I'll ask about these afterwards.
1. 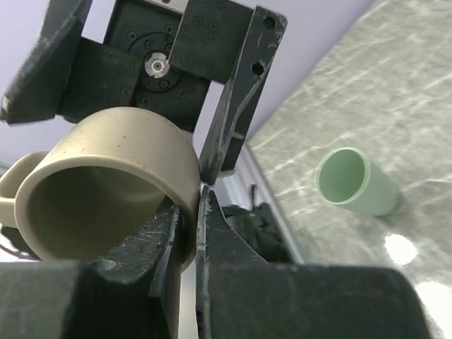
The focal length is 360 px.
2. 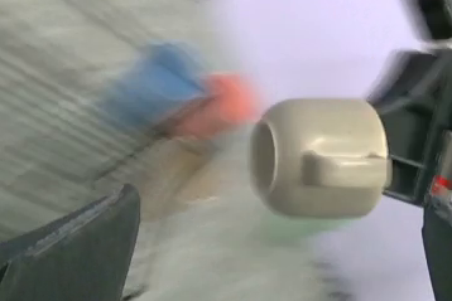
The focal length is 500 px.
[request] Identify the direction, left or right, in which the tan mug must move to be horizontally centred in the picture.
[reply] left
